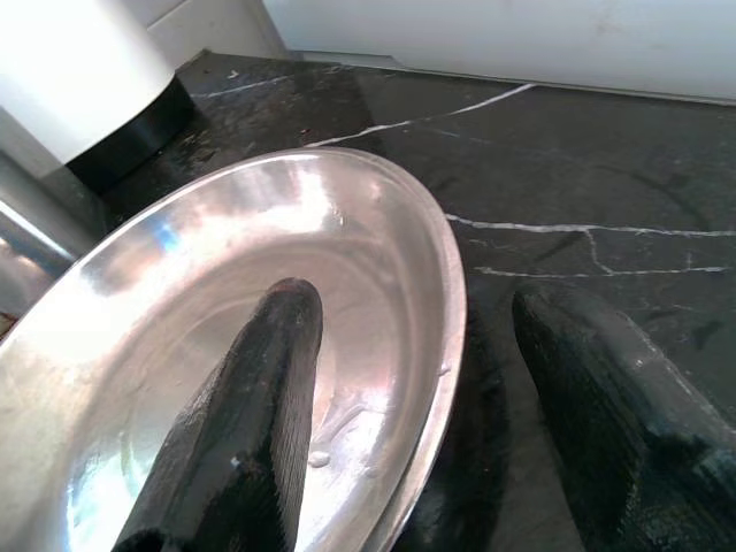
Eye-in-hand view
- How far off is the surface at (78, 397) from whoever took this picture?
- around 19.4 cm
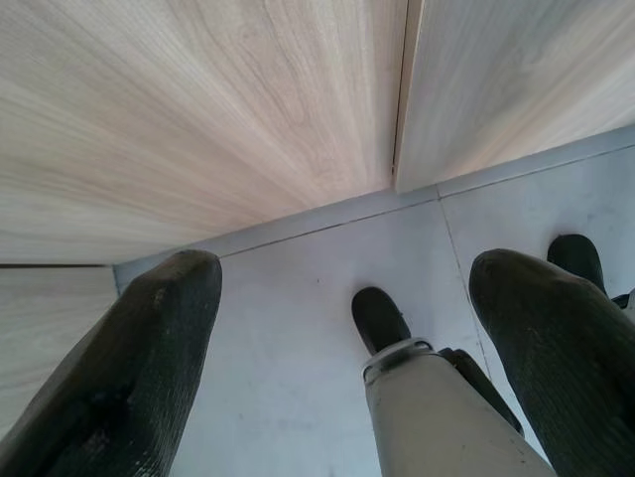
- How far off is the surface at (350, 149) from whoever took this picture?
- around 37.7 cm
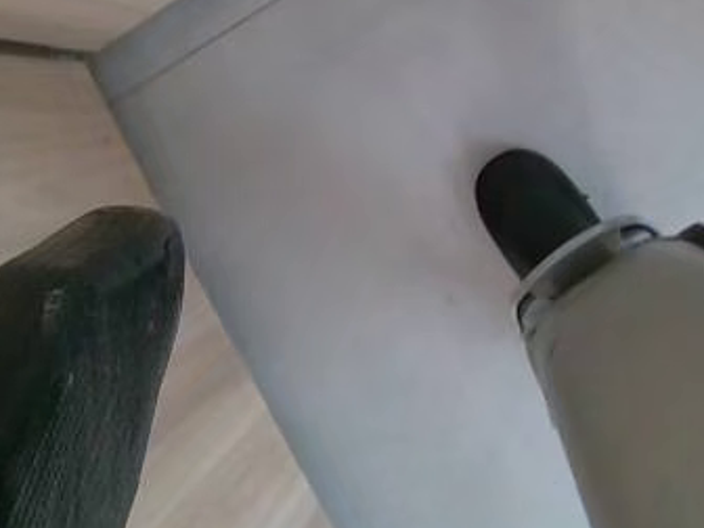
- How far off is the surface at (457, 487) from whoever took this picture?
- around 68.6 cm
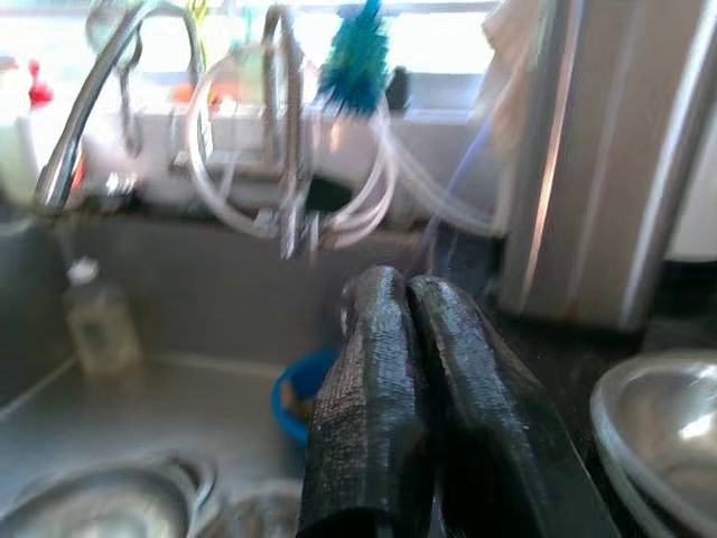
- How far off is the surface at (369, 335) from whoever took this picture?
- around 6.8 cm
